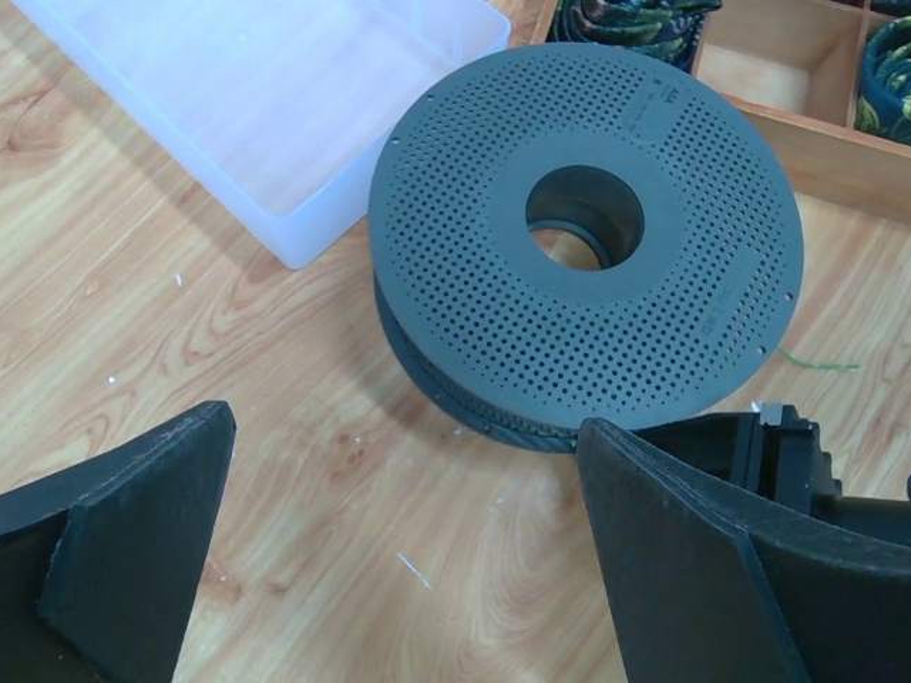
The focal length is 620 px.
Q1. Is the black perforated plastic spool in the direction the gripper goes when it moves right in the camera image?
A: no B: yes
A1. B

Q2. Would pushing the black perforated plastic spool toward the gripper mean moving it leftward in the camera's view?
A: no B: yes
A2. B

